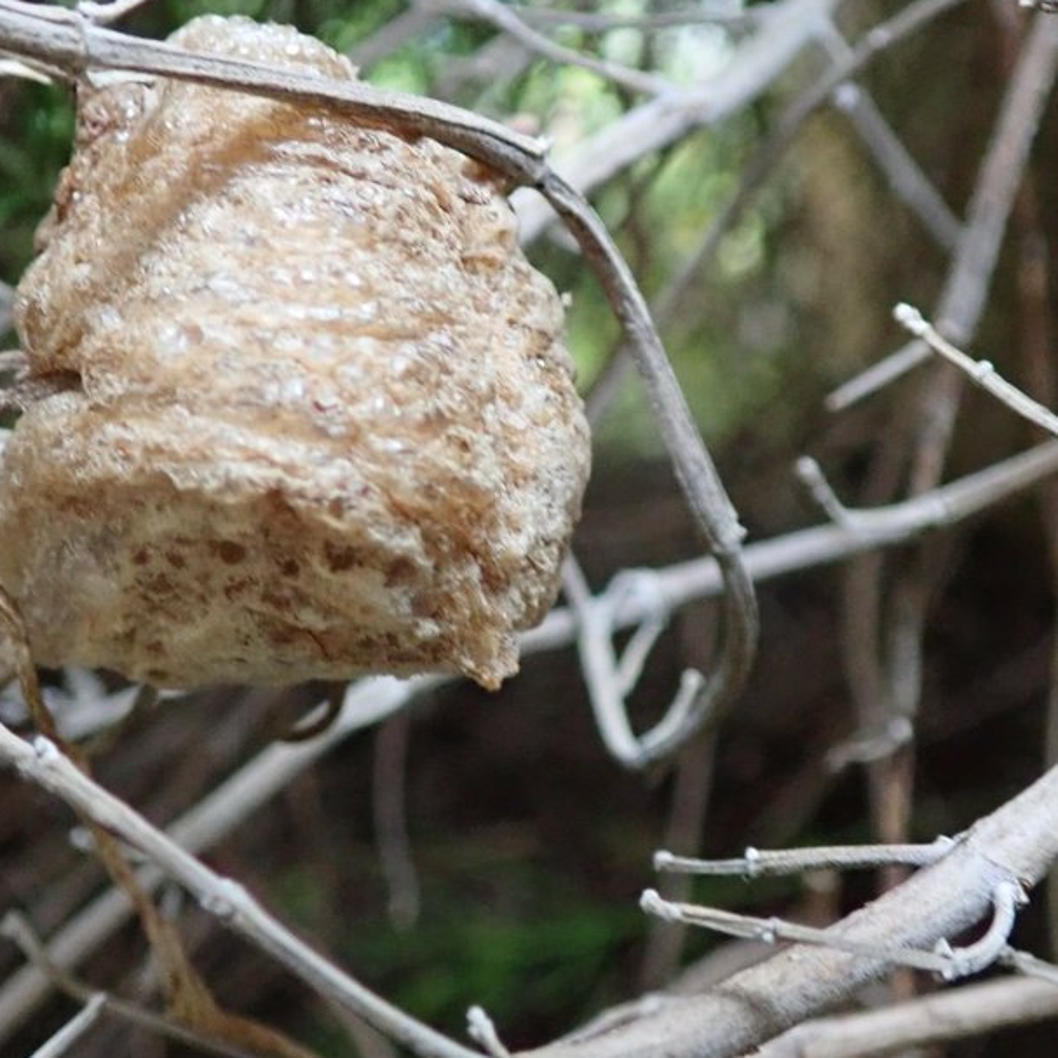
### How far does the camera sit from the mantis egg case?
around 9.8 cm

